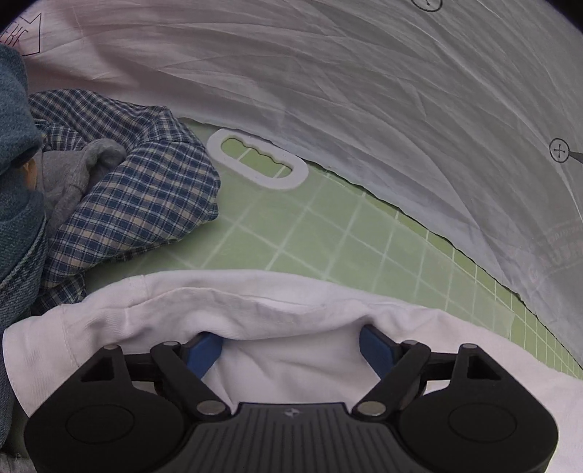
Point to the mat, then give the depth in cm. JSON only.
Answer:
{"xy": [328, 236], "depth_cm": 21.1}

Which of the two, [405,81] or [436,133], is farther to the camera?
[436,133]

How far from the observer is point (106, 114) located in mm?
178

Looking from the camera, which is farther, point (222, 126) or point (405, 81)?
point (222, 126)

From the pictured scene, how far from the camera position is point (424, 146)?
221 mm

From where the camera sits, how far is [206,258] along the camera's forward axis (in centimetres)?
17.6

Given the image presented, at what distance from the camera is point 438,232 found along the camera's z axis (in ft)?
0.826

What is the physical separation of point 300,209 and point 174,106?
0.552 ft

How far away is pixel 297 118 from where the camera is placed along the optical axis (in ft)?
0.753

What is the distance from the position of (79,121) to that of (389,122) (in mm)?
298

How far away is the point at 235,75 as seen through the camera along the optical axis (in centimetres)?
20.2

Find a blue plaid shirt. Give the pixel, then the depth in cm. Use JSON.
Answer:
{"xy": [138, 189], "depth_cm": 13.6}

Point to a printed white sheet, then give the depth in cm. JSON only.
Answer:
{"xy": [364, 90], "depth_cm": 19.8}

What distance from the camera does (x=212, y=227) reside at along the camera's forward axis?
18.7cm

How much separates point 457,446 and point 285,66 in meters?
0.264

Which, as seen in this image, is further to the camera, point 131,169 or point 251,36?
point 251,36

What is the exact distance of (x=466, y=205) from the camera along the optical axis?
0.246 metres

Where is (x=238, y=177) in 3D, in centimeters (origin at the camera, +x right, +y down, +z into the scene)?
(-4.4, -7.1, 21.2)

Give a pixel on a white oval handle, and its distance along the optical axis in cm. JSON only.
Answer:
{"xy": [258, 163], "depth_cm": 22.5}

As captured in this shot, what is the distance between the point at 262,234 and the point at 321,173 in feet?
0.295

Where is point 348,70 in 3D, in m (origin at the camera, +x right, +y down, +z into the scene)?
(0.047, -0.166, 0.186)
